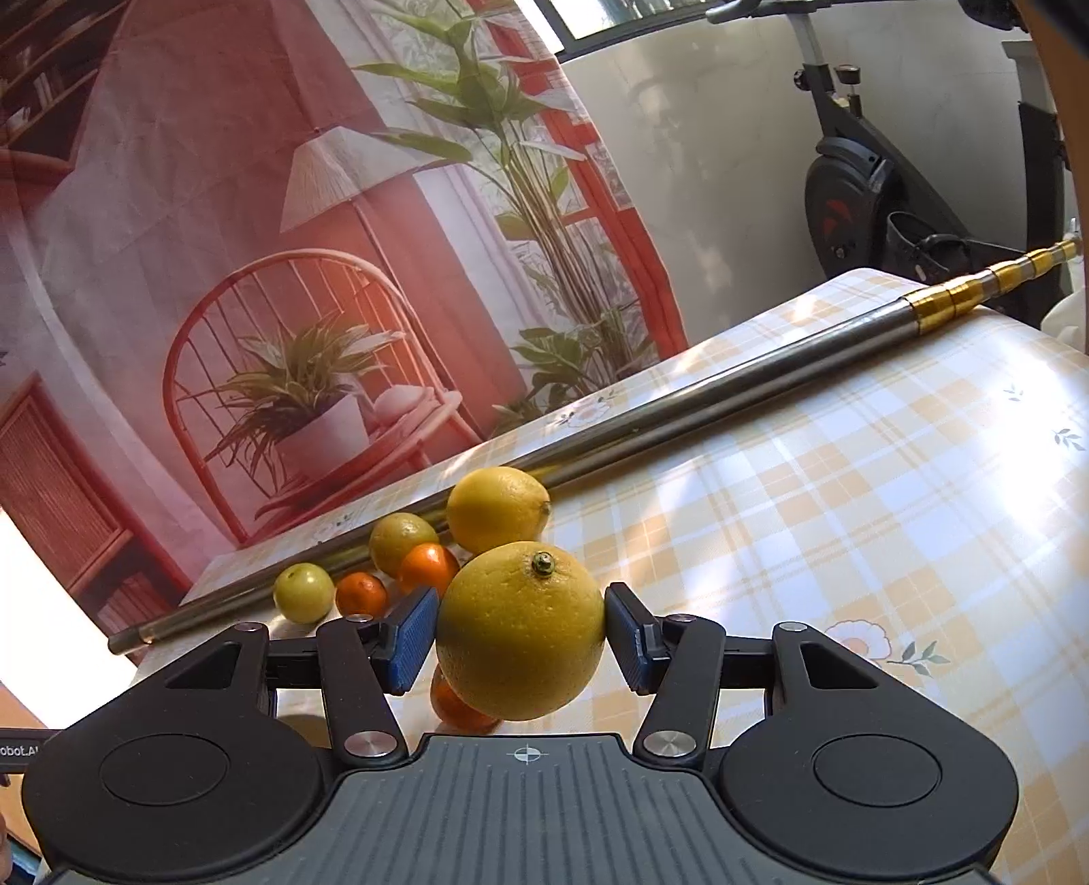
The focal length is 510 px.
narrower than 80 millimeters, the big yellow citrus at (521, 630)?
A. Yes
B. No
A
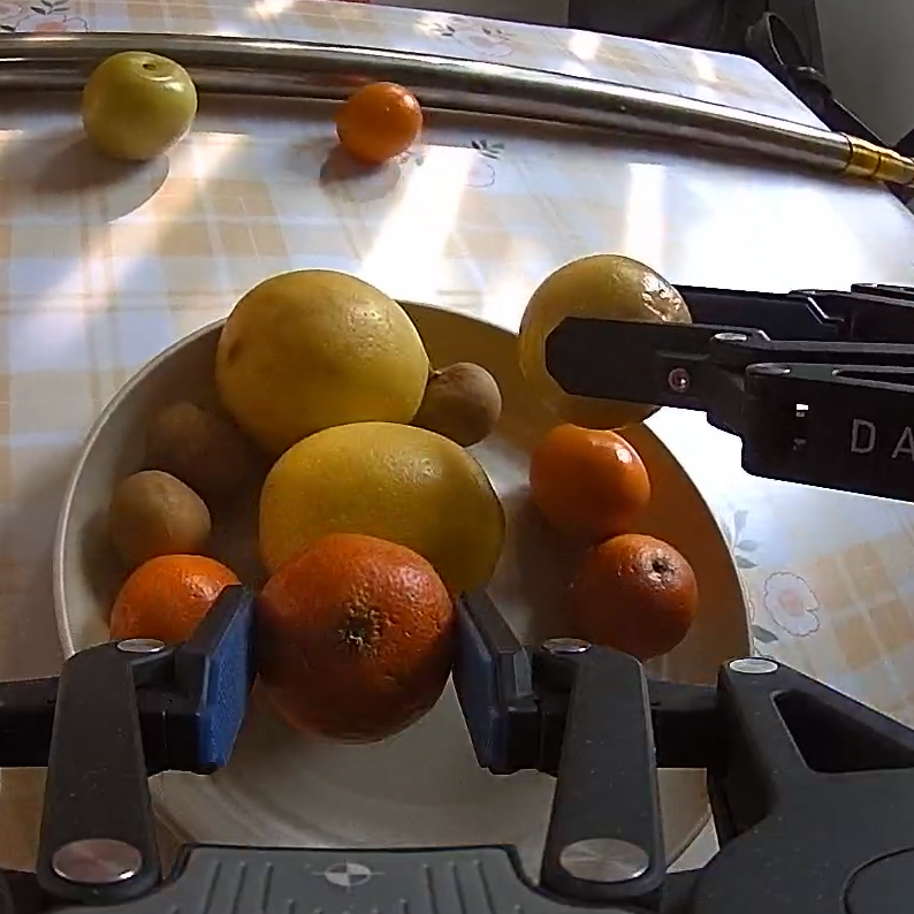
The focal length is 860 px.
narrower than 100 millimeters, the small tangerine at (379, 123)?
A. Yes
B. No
A
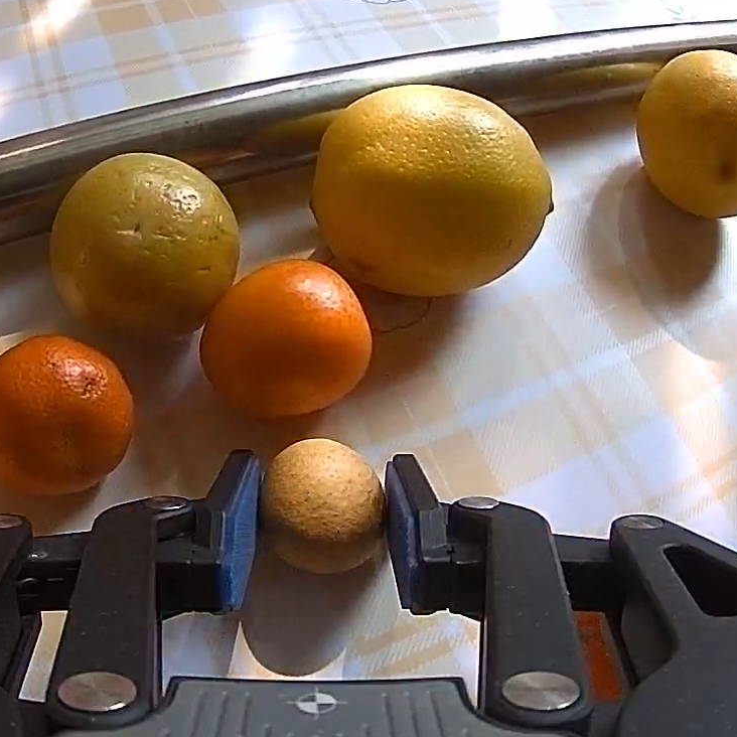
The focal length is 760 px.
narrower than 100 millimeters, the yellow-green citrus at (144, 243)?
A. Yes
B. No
A
